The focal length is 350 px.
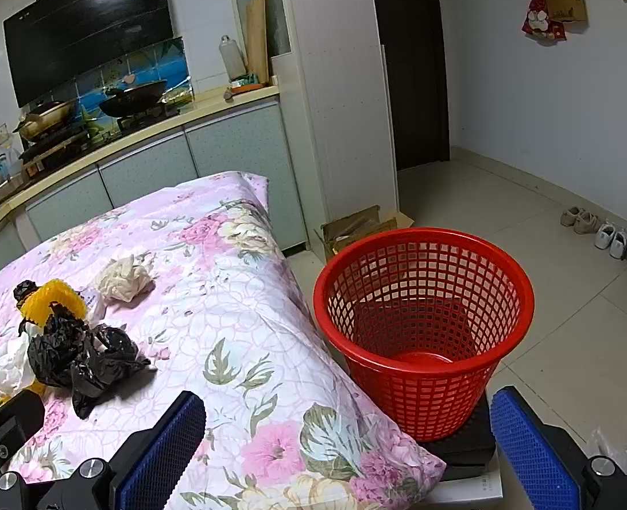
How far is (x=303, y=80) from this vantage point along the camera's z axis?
1.045 metres

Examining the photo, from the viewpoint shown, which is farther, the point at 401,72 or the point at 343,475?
the point at 401,72

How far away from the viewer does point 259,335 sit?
269 millimetres

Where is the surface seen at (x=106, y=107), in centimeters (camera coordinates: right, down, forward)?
(-88.0, -64.2, 121.5)

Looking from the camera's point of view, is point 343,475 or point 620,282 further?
point 620,282

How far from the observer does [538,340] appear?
0.965m

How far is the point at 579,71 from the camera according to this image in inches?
48.58

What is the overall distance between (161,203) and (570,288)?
4.566 feet

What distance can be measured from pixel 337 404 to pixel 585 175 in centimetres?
199.1

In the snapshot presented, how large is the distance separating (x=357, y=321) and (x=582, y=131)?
1834 mm

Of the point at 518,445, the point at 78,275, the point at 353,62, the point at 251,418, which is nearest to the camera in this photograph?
the point at 518,445

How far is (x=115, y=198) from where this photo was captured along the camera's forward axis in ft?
3.946

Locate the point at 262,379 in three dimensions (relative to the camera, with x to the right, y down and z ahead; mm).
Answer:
(-37, 87, 237)

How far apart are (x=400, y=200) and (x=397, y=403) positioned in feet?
5.817

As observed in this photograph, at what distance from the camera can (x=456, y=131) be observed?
2.335 m

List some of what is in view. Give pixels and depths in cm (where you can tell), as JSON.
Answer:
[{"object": "cream cloth wad", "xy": [124, 275], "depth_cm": 34.2}, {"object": "cardboard box", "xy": [357, 227]}, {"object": "red mesh basket", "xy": [424, 321]}]

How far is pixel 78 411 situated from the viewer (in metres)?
0.225

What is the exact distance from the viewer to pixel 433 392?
0.261 m
